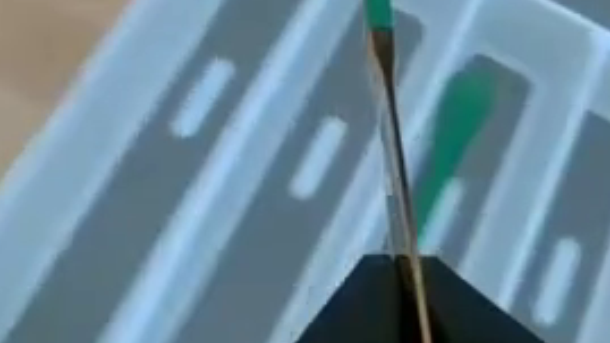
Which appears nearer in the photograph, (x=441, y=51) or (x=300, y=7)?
(x=441, y=51)

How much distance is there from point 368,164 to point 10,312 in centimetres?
15.8

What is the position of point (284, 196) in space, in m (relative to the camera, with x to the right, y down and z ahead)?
(-0.008, 0.011, 0.317)

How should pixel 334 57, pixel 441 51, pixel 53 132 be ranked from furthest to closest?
pixel 334 57, pixel 441 51, pixel 53 132

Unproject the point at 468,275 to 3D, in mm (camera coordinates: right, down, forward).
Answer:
(71, 45, 316)

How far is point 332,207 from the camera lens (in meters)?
0.319

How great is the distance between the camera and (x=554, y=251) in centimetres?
32.5

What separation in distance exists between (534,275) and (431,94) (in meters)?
0.092

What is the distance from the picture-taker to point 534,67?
1.049 feet

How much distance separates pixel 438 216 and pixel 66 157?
0.519ft

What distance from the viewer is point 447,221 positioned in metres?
0.323

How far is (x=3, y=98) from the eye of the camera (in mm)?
317

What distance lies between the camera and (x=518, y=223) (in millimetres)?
310

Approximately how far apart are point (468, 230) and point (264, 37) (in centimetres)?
12.8

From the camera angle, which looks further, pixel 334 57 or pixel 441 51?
pixel 334 57

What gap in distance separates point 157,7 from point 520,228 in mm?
179

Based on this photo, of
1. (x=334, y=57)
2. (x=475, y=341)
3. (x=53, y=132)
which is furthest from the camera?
(x=334, y=57)

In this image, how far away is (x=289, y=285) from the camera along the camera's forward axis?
1.000 ft

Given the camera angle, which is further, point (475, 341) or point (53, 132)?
point (53, 132)

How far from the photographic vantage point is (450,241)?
0.321 meters

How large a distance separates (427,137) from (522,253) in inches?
2.64

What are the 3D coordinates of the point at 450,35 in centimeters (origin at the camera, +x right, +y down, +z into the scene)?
(6.3, -5.9, 31.4)

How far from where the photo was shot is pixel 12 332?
283mm
